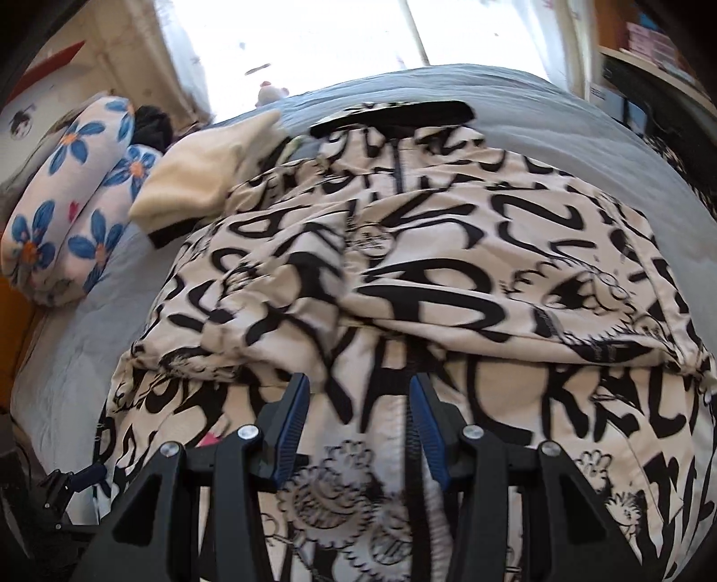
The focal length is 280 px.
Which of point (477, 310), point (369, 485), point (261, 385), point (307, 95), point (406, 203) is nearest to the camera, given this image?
point (369, 485)

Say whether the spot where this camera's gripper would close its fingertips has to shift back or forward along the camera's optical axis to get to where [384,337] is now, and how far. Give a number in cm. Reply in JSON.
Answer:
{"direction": "forward", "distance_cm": 6.7}

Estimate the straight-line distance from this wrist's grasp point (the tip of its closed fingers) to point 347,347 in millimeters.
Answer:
66

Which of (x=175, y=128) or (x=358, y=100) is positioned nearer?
(x=358, y=100)

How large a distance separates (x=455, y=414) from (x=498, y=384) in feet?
0.31

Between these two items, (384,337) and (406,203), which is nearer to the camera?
(384,337)

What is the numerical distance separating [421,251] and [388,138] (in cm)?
24.7

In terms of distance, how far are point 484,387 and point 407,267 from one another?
0.11 metres

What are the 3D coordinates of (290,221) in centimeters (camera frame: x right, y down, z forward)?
(-7.9, -9.9, 29.5)

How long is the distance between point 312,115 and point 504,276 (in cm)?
64.0

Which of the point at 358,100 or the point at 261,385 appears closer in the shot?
the point at 261,385

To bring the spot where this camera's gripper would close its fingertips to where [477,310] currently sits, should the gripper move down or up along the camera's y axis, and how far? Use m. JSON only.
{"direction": "up", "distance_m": 0.035}

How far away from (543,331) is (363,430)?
131 millimetres

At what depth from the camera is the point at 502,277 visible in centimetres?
19.7

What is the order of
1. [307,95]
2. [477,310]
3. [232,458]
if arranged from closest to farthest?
[232,458]
[477,310]
[307,95]

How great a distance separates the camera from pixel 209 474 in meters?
0.06

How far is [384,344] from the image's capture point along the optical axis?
194 mm

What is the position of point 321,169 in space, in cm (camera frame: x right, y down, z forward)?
(-5.6, -20.1, 35.8)

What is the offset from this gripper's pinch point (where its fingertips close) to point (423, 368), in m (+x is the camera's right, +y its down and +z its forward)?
(0.041, 0.004, 0.049)

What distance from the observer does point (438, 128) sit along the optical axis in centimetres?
33.2

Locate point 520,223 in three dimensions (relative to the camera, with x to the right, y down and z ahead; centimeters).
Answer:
(15.2, -8.0, 22.1)

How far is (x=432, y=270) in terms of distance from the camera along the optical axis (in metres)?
0.21

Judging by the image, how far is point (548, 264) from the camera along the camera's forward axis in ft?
0.60

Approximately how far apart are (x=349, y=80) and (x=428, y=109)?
0.87 m

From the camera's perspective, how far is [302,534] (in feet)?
0.41

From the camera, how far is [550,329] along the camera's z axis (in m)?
0.15

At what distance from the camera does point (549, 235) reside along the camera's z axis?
210 mm
